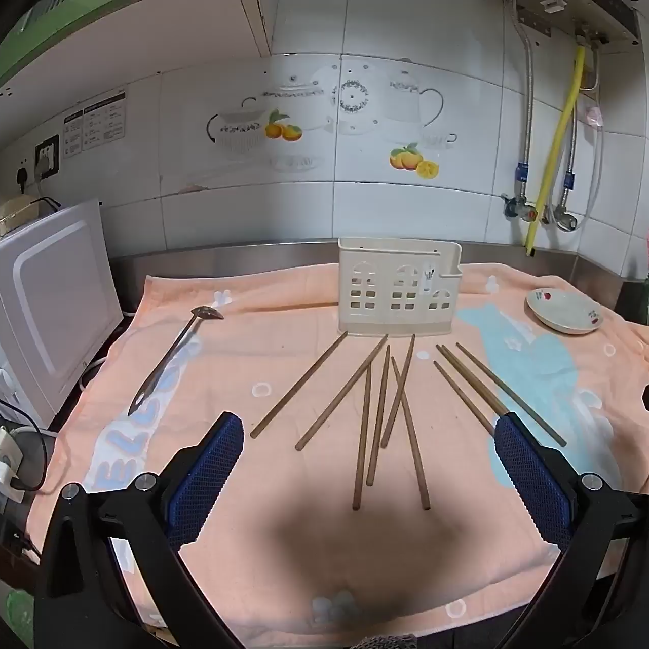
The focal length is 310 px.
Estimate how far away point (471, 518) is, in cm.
23.7
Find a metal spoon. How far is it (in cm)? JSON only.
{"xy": [160, 366], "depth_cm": 36.3}
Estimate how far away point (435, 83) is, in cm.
44.3
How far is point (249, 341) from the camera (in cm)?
45.3
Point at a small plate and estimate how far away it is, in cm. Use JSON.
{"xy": [564, 310], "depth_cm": 60.7}
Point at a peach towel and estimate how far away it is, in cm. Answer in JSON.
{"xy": [275, 547], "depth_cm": 20.2}
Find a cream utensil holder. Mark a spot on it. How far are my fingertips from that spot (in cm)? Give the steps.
Where the fingertips would meet: pixel (368, 408), depth ≈ 13.1 cm
Cream utensil holder: pixel (399, 289), depth ≈ 46.0 cm
Ahead = object depth - fingertip depth = 46.0 - 13.1 = 32.9 cm
Right of the fingertips ≈ 4.6 cm
Down from the fingertips ≈ -9.0 cm
Distance = sqrt(ahead^2 + right^2 + down^2) = sqrt(32.9^2 + 4.6^2 + (-9.0)^2) = 34.4 cm
